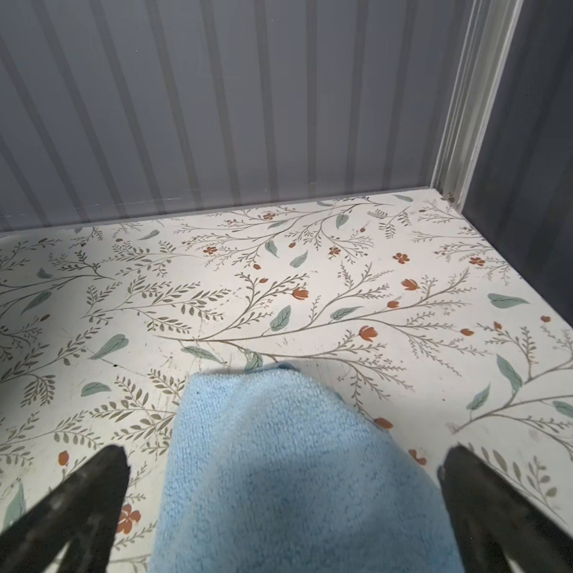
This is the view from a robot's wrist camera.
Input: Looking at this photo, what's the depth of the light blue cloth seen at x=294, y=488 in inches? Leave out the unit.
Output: 5.5
